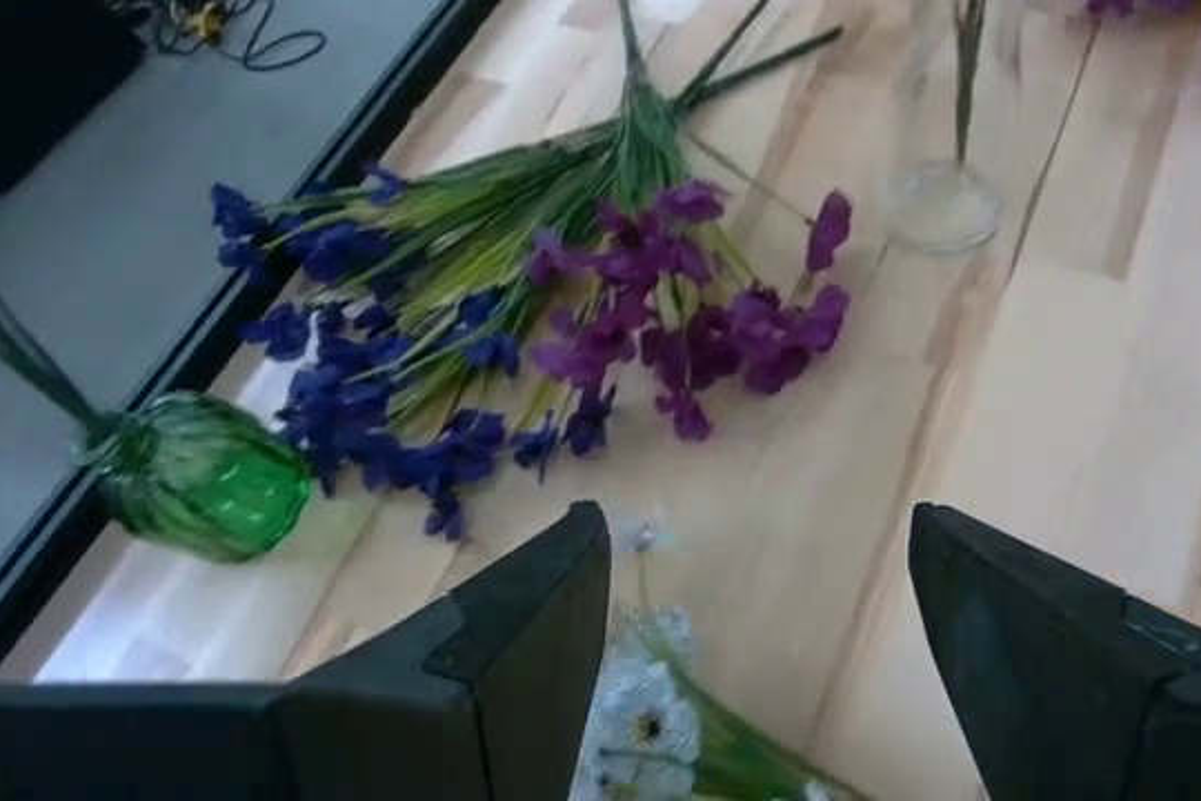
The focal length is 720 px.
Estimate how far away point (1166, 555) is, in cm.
25.3
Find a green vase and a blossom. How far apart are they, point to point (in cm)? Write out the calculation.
Green vase: at (205, 479), depth ≈ 29.9 cm
Blossom: at (832, 221), depth ≈ 31.7 cm
Difference in the image plane ≈ 28.8 cm
Depth difference = 31.7 - 29.9 = 1.8 cm
Straight-line distance = sqrt(difference in the image plane^2 + depth difference^2) = sqrt(28.8^2 + 1.8^2) = 28.9 cm
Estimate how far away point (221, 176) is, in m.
1.817
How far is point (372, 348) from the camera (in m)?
0.341
